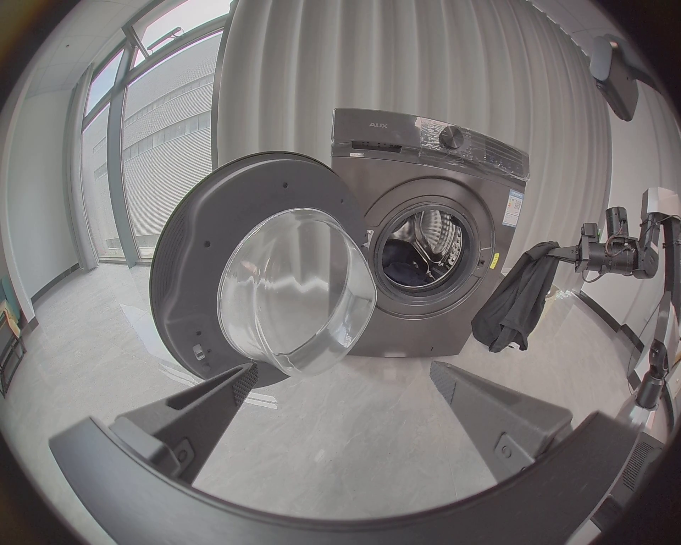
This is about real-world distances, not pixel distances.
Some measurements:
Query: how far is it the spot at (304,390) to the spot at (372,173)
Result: I get 72.2 cm.
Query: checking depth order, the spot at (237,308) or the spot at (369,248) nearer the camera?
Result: Going with the spot at (237,308).
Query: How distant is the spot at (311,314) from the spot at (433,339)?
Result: Somewhere around 55.5 cm.
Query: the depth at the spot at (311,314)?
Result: About 34.5 cm from the camera.
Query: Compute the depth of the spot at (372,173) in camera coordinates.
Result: Close to 41.5 cm.
